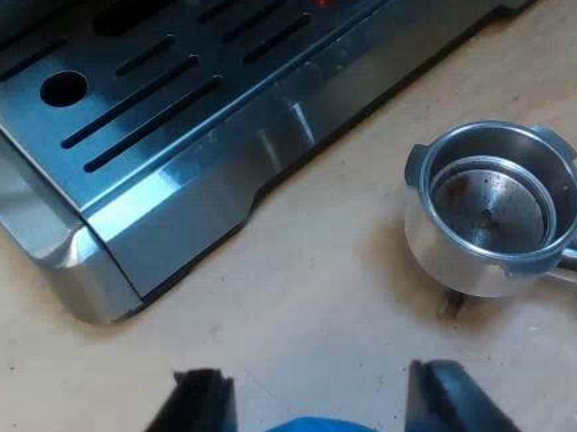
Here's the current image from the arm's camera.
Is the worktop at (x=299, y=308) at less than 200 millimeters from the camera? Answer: no
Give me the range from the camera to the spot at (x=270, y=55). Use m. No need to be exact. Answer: Depth: 0.34 meters.
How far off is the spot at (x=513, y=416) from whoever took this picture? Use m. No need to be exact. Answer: Approximately 0.31 meters.
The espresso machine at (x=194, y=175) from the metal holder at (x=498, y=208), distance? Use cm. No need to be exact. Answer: Best guess: 12 centimeters.
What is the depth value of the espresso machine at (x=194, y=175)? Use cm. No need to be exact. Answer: Depth: 31 centimeters.
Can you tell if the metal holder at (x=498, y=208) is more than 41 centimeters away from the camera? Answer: no
